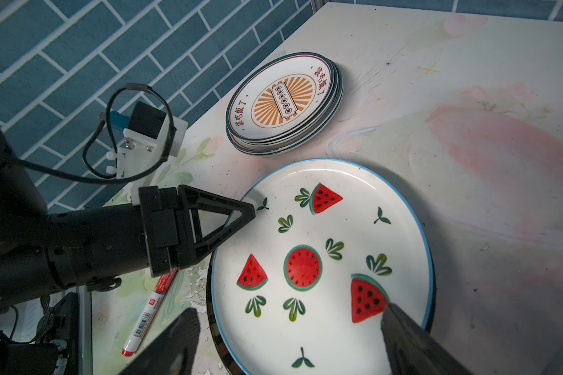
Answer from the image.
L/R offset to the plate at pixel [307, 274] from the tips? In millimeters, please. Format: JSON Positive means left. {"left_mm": -24}
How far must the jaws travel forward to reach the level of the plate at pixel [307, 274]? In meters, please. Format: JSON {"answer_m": 0.098}
